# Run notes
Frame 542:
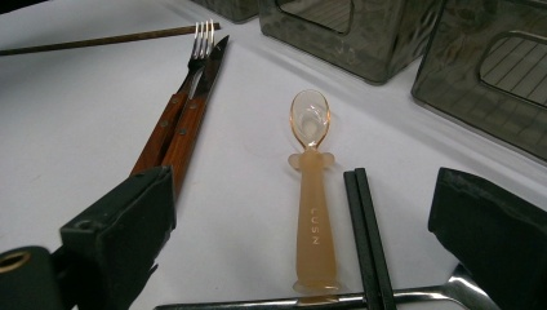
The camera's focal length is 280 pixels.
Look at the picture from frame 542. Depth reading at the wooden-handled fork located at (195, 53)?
The camera is 27.6 centimeters from the wooden-handled fork located at (195, 53).
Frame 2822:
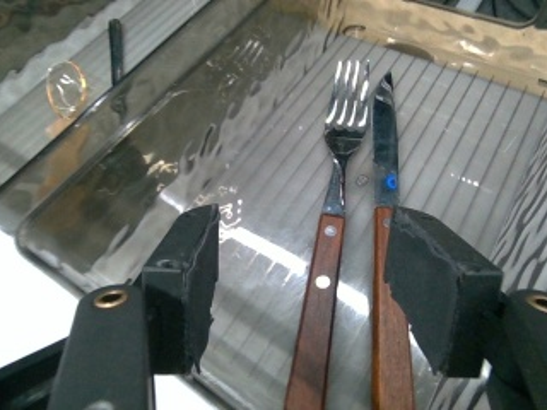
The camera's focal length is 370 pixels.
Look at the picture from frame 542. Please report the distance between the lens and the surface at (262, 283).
I'd estimate 13.2 centimeters.
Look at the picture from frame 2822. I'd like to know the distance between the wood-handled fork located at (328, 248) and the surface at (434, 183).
Straight line: 7.4 centimeters.
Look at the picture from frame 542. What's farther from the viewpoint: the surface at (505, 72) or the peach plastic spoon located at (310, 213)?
Farther: the surface at (505, 72)
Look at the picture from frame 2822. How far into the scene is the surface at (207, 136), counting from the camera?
Close to 21.8 centimeters.
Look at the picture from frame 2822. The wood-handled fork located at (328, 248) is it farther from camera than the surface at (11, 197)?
Yes.
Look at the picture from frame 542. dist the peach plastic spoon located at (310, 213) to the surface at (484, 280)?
Roughly 7.5 centimeters in a straight line.
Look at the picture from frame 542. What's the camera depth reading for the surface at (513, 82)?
Looks like 20.4 centimeters.
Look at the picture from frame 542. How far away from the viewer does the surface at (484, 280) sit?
It's about 7.1 centimeters away.
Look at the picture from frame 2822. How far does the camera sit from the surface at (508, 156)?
About 21.3 centimeters from the camera.
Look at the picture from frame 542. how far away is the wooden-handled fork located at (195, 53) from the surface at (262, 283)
22.7 centimeters or so.
